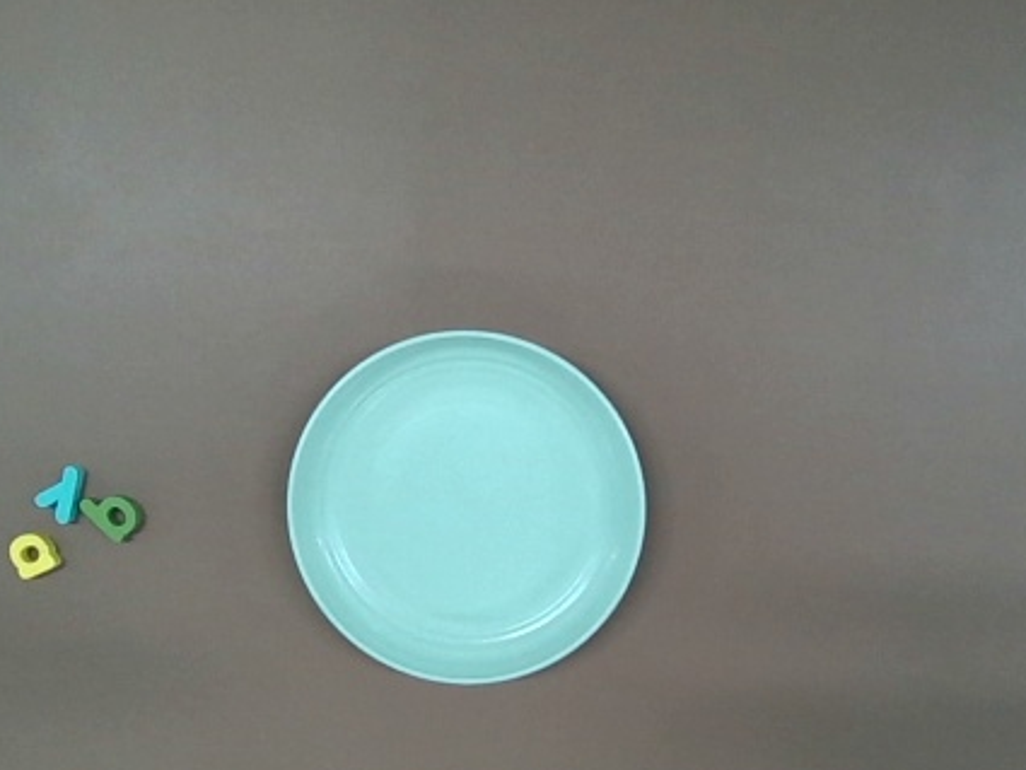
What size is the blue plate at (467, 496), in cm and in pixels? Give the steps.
Physical size: about 19.7 cm
Edge pixels: (288, 506), (643, 506)
Apparent size = 643 - 288 = 355 px
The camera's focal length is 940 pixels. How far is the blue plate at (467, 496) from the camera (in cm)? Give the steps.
Distance = focal length * physical size / apparent size = 940 * 19.7 / 355 = 52.2 cm
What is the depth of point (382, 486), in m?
0.54
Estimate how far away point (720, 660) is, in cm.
54.9
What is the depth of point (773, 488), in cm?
53.2
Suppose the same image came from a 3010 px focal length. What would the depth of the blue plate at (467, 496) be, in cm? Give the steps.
Distance = focal length * physical size / apparent size = 3010 * 19.7 / 355 = 167.0 cm
